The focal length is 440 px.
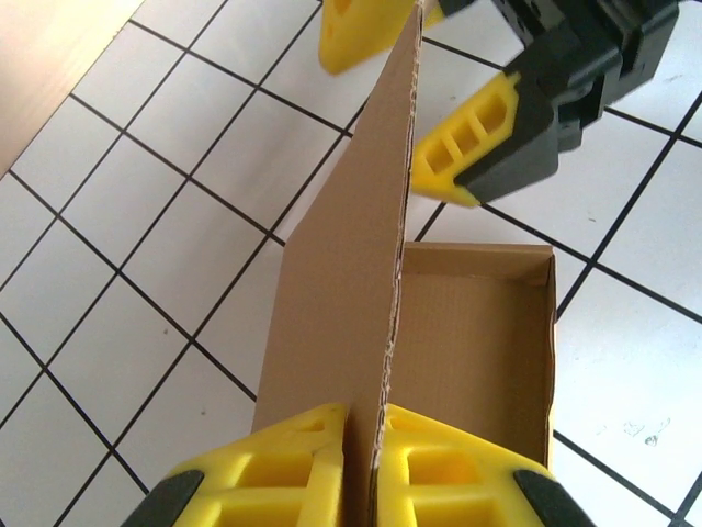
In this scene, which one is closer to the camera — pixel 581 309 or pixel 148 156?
pixel 581 309

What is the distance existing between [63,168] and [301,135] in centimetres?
24.9

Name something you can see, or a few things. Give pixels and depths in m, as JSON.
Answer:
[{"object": "box", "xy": [472, 351], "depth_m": 0.271}]

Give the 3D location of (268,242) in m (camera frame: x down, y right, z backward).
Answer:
(-0.018, -0.062, -0.335)

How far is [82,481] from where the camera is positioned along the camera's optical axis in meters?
0.321

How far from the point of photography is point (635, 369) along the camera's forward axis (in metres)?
0.245

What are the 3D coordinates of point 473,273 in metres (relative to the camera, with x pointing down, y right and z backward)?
(0.005, 0.080, -0.280)

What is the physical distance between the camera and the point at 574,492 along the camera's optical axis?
237 millimetres

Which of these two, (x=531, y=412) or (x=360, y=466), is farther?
(x=531, y=412)

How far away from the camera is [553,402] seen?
246 millimetres

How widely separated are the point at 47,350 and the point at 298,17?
365 millimetres

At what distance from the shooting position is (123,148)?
0.404 metres

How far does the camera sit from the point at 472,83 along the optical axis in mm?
324

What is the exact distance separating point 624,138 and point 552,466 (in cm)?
21.0

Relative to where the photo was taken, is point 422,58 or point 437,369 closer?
point 437,369

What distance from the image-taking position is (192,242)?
354 mm

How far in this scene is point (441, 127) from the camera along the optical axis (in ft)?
0.506

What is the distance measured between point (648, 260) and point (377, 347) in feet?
0.822
